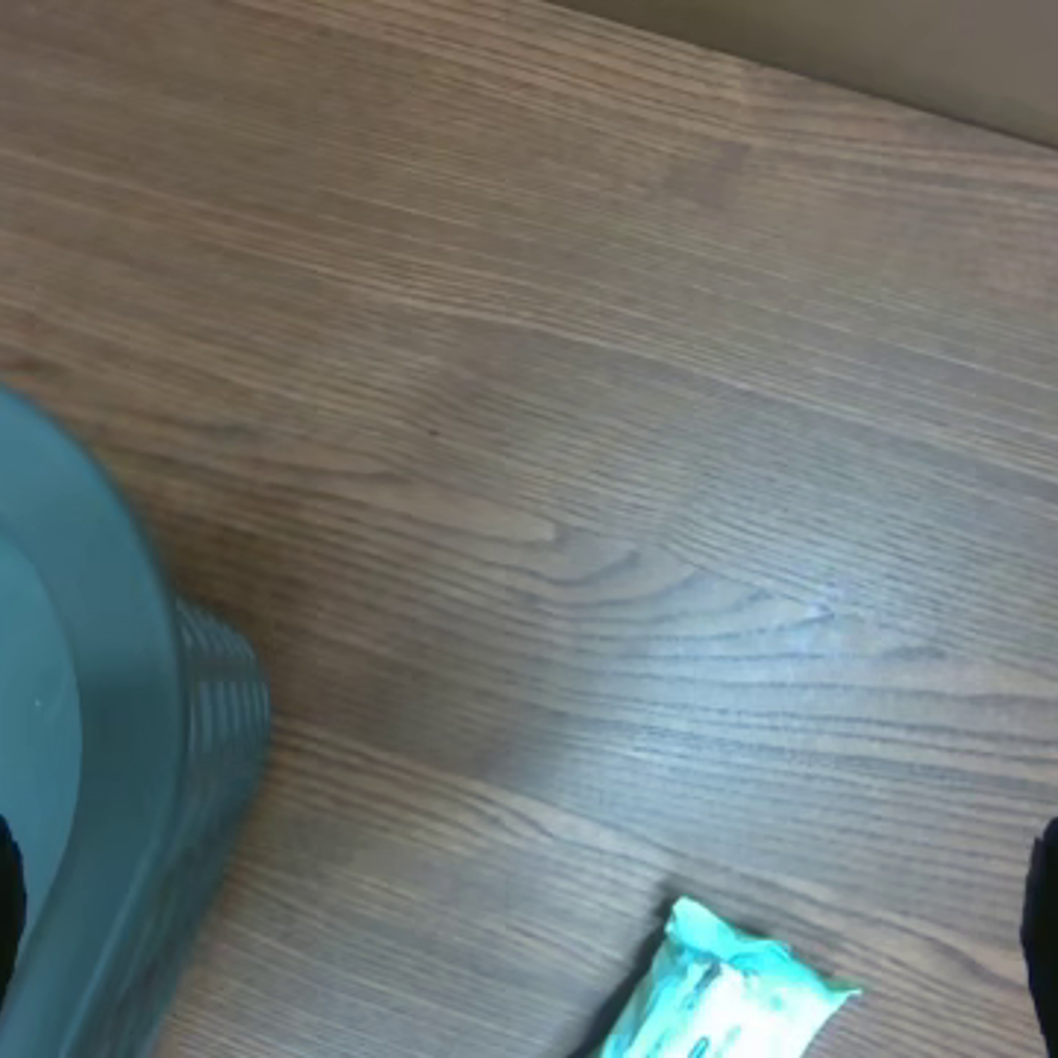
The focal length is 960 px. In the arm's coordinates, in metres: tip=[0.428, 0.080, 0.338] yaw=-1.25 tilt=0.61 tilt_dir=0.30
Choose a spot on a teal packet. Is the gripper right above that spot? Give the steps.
Teal packet: at (730, 1000)
Spot straight below the gripper: (492, 717)
Offset right in the picture ~ 0.099 m
Offset up in the picture ~ -0.111 m
Picture right, in the arm's axes = (cos(yaw), sin(yaw)) = (cos(-1.25), sin(-1.25)) = (0.315, -0.949)
Picture up, in the arm's axes = (-sin(yaw), cos(yaw)) = (0.949, 0.315)
Move = offset right * picture right + offset up * picture up = 0.099 * (0.315, -0.949) + (-0.111) * (0.949, 0.315) = (-0.074, -0.129) m
New position = tip + move = (0.428, 0.080) + (-0.074, -0.129) = (0.354, -0.049) m
Length of the move = sqrt((-0.074)**2 + (-0.129)**2) = 0.149 m
Lined up (within 0.02 m)? 0.149 >= 0.02, so no
